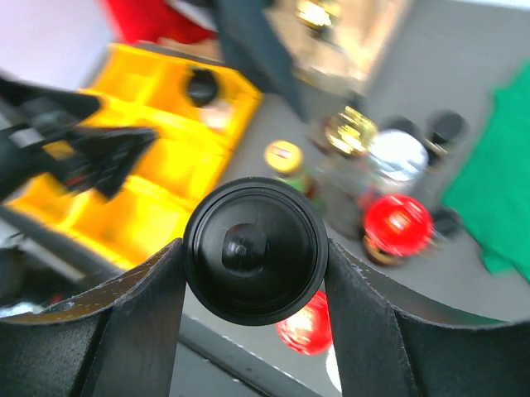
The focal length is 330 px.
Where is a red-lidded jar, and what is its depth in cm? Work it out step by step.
Location: (398, 223)
Edge pixels: (364, 230), (432, 230)
Size in pixels = 432 − 364 = 68 px
Physical size ≈ 6.9 cm
Distance = focal length × physical size ÷ size in pixels = 330 × 6.9 ÷ 68 = 33.5 cm
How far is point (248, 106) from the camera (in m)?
0.568
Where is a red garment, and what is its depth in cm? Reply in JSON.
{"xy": [138, 20], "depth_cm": 42.6}
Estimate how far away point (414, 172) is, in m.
0.350
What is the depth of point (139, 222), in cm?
58.0
